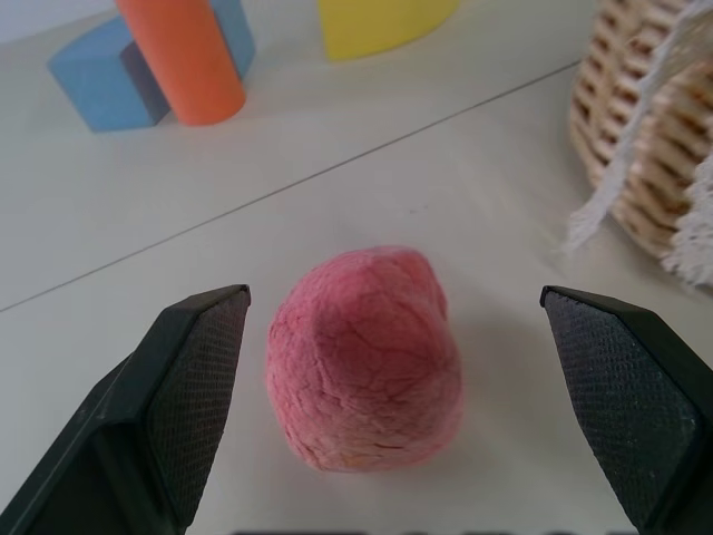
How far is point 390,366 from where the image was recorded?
0.111 metres

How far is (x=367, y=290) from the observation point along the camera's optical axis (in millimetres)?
117

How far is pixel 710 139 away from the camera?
0.147m

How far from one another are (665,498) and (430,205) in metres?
0.169

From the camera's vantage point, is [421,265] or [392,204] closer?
[421,265]

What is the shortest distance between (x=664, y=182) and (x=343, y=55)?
0.811 feet

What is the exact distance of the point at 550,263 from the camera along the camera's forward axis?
0.186 m

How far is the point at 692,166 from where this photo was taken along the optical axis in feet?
0.500

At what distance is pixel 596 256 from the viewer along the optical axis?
0.604ft

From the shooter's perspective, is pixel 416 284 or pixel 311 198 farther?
pixel 311 198

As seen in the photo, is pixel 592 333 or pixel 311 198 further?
pixel 311 198

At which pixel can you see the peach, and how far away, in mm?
[363,362], 111 mm

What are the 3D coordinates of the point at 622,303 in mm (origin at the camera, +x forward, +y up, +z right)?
(82, -6, 50)

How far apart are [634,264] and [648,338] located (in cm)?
12.8

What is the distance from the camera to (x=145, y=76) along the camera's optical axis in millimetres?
303

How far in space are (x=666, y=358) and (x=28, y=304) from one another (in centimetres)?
26.7

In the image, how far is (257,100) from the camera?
0.317 metres

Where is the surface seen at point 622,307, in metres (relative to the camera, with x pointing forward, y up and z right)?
(0.080, -0.007, 0.049)
